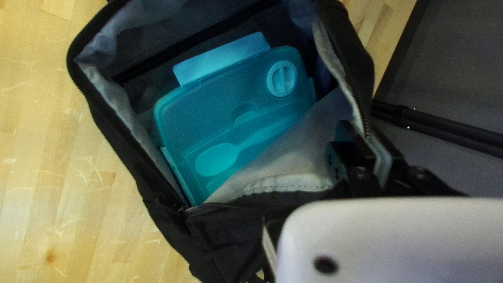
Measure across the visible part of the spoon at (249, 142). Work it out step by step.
Real size ≈ 12.4 cm
Edges: (195, 170), (287, 124)
Size in the image = √((287 − 195)² + (170 − 124)²) = 103 px
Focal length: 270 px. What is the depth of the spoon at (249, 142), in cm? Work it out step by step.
Depth = focal length × real size ÷ size in the image = 270 × 12.4 ÷ 103 = 32.5 cm
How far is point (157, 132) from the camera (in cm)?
29.3
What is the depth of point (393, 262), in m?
0.06
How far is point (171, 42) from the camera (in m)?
0.33
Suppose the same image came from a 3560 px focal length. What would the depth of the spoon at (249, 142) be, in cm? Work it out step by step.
Depth = focal length × real size ÷ size in the image = 3560 × 12.4 ÷ 103 = 428.6 cm
